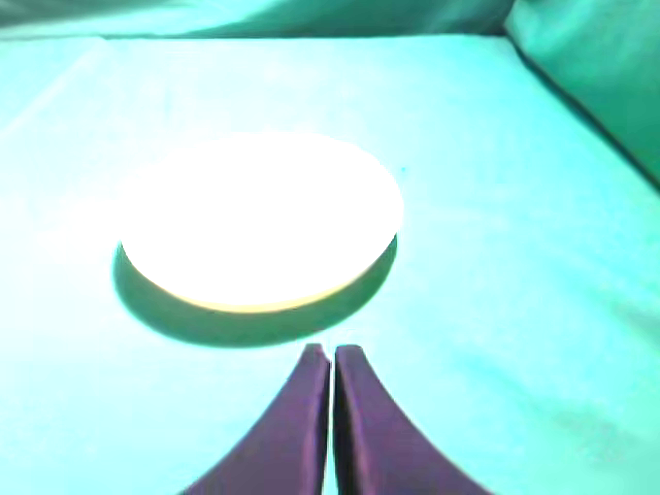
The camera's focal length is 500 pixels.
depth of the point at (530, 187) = 0.381m
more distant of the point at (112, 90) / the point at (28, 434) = the point at (112, 90)
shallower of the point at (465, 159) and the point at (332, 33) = the point at (465, 159)
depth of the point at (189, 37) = 0.609m
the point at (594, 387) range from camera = 0.256m
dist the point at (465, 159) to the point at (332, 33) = 0.288m
